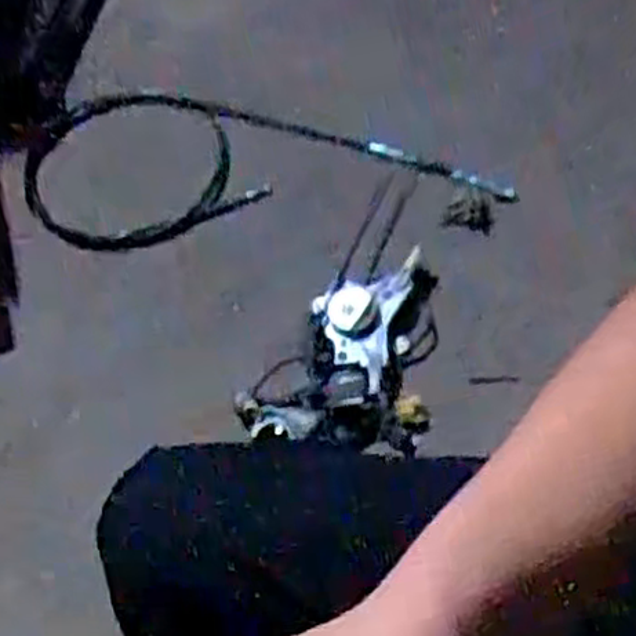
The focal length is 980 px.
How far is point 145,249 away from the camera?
1149 mm

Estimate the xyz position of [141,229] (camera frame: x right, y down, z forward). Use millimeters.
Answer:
(-198, -96, 1159)

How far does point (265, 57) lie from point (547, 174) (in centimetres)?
33.4

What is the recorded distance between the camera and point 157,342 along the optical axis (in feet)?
3.860

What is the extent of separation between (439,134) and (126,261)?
1.229 feet

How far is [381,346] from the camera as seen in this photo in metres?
1.089

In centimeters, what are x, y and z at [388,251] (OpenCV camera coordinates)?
(8.4, -7.6, 118.5)

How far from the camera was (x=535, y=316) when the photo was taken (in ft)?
3.832

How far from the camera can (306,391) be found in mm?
1054

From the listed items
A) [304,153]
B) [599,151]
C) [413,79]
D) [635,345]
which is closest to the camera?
[635,345]

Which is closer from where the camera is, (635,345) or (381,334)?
(635,345)

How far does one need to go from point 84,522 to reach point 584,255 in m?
0.666

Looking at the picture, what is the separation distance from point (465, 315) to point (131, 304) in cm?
37.6

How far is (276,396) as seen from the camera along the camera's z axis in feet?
3.416

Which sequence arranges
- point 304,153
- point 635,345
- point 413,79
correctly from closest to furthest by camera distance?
point 635,345, point 413,79, point 304,153

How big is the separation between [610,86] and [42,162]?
1.909 ft

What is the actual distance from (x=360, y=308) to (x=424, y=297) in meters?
0.077

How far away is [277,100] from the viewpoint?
120.6 centimetres

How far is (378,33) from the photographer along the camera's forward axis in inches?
36.73

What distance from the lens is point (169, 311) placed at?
117.5 centimetres

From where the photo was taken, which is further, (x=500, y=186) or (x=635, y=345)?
(x=500, y=186)

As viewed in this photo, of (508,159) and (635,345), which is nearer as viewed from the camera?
(635,345)

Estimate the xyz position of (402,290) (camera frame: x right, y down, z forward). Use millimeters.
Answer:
(93, -29, 1095)
